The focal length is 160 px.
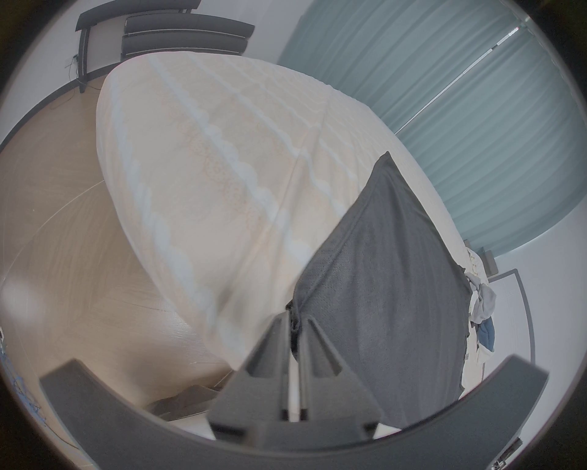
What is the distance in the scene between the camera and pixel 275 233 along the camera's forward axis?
113 millimetres

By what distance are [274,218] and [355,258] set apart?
9.3cm

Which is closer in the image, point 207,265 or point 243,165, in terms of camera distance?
point 207,265

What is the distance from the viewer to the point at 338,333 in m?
0.12

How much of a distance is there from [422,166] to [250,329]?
1.72 m

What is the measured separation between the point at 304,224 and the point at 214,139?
0.11 meters

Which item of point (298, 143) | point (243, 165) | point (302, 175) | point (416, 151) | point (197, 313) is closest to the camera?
point (197, 313)

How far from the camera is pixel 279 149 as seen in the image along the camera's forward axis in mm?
153

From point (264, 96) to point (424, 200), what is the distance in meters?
0.57

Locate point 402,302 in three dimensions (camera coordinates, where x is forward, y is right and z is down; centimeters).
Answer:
(16.3, 13.8, 8.3)

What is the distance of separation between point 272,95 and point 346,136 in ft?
0.54

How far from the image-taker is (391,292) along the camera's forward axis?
0.526ft

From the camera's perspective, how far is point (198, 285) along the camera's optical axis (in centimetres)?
8.5

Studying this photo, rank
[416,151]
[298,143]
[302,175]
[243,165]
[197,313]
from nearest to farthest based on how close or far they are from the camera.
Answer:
[197,313] → [243,165] → [302,175] → [298,143] → [416,151]

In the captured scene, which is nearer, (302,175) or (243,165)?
(243,165)

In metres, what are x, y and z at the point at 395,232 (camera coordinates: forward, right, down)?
(0.218, 0.160, -0.005)

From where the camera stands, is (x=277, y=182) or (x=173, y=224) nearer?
(x=173, y=224)

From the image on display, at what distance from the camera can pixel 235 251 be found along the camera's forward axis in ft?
0.32

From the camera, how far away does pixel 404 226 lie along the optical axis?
0.790ft

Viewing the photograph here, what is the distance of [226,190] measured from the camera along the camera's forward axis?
107 mm

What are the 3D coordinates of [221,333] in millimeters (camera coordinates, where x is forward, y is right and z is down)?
(85, -45, 62)

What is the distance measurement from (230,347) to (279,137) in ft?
0.66

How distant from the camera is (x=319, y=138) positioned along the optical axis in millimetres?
211
